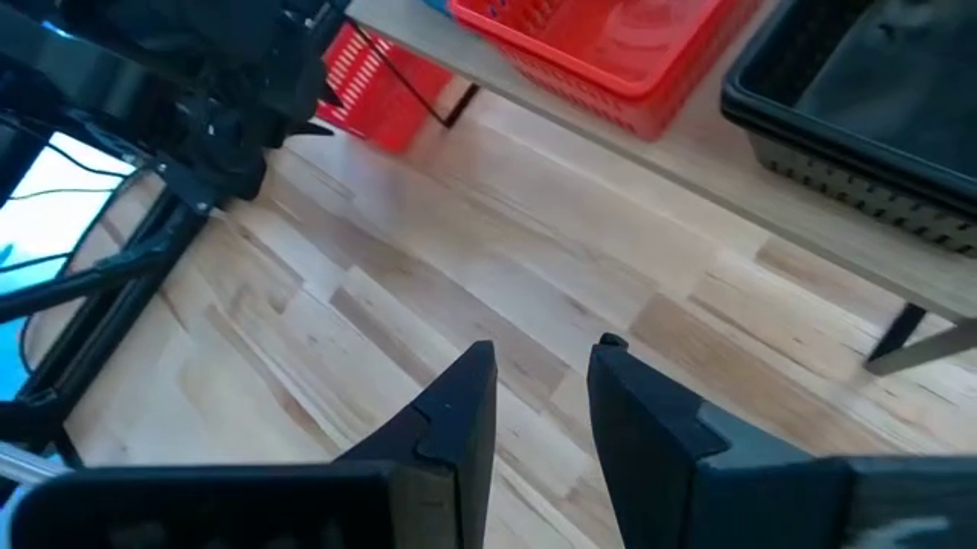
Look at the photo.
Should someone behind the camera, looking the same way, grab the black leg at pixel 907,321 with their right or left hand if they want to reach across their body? left
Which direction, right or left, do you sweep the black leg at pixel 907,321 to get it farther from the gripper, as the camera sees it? right
